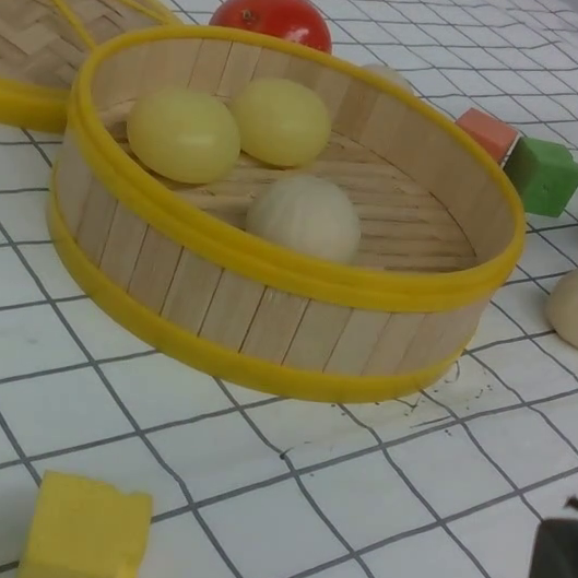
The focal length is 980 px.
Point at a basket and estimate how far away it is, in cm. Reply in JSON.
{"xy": [308, 328], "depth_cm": 39.5}
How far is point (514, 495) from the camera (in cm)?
41.7
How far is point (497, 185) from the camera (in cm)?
49.6
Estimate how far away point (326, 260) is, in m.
0.385
